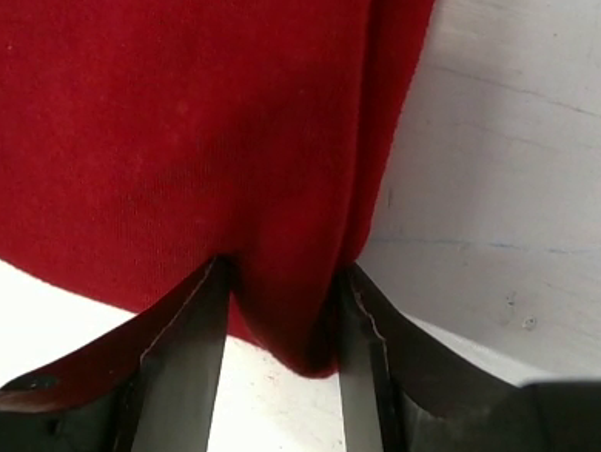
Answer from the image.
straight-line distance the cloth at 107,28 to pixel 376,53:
60 mm
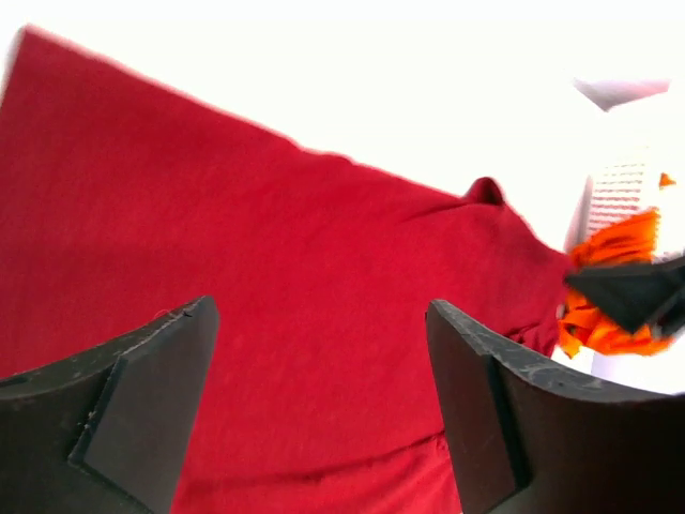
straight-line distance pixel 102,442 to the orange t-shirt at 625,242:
636 mm
